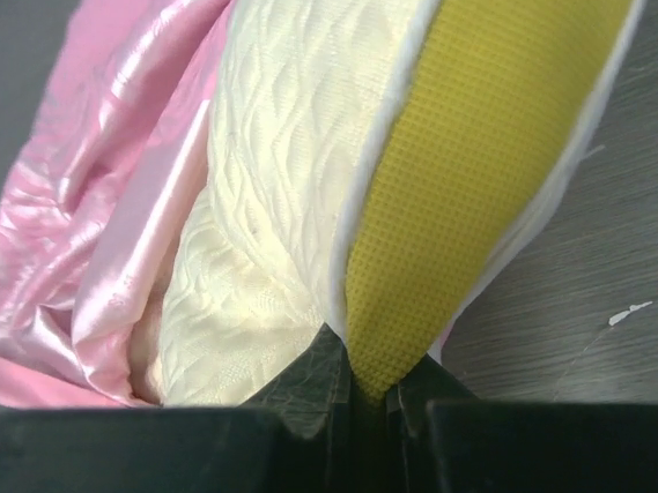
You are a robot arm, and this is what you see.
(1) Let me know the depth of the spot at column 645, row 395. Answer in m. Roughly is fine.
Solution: 0.27 metres
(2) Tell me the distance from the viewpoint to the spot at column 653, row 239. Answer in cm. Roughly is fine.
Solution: 27 centimetres
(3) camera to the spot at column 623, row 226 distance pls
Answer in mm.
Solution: 282 millimetres
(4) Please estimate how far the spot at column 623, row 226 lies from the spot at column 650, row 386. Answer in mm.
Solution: 96 millimetres
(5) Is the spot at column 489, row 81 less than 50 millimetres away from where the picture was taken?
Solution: No
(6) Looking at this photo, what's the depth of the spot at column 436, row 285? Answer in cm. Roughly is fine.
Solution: 10 centimetres
